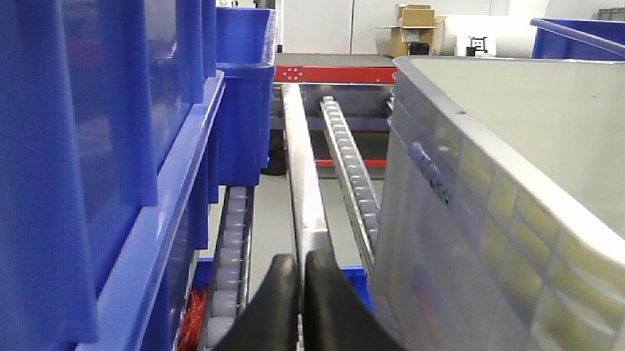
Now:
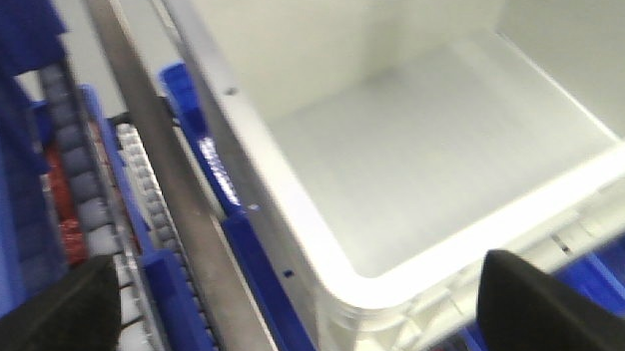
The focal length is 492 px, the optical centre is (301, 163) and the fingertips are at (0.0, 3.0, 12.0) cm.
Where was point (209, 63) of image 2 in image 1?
[438, 99]
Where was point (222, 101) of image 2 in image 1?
[452, 116]
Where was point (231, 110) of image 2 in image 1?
[461, 121]
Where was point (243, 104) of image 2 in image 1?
[473, 122]
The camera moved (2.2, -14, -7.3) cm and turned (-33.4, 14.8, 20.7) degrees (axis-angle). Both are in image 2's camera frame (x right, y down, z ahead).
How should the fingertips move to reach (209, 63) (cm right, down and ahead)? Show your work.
In image 1: (438, 99)
Lens distortion: small
With the camera's turn undone = (438, 99) rotated by (33.4, -14.8, -20.7) degrees = (226, -285)
Parallax in y = -285 - 63 = -348 px
Pixels from centre = -285 - 163 = -448 px
Depth = (focal length × move down - pixels from centre × move ahead) / parallax = (492 × (-14) - (-448) × (-7.3)) / (-348) = (-6888 - 3270.4) / (-348) = -10158.4 / (-348) = 29.2 cm
Right of the camera = (x - centre x) × depth / focal length = (209 - 301) × 29.2 / 492 = -5.5 cm
Down from the camera = (y - centre y) × depth / focal length = (63 - 163) × 29.2 / 492 = -5.9 cm
From the fingertips = (right, down, depth) - fingertips = (-5.5, -5.9, 29.2) - (0.0, 3.0, 12.0) = (-5.5, -8.9, 17.2) cm
Is that point where the fingertips would close? no
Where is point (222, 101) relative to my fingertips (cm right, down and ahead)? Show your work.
In image 1: (452, 116)
Lens distortion: small
With the camera's turn undone = (452, 116) rotated by (33.4, -14.8, -20.7) degrees = (249, -262)
Parallax in y = -262 - 101 = -363 px
Pixels from centre = -262 - 163 = -425 px
Depth = (focal length × move down - pixels from centre × move ahead) / parallax = (492 × (-14) - (-425) × (-7.3)) / (-363) = (-6888 - 3102.5) / (-363) = -9990.5 / (-363) = 27.5 cm
Right of the camera = (x - centre x) × depth / focal length = (222 - 301) × 27.5 / 492 = -4.4 cm
Down from the camera = (y - centre y) × depth / focal length = (101 - 163) × 27.5 / 492 = -3.5 cm
From the fingertips = (right, down, depth) - fingertips = (-4.4, -3.5, 27.5) - (0.0, 3.0, 12.0) = (-4.4, -6.5, 15.5) cm
Is that point where the fingertips would close? no
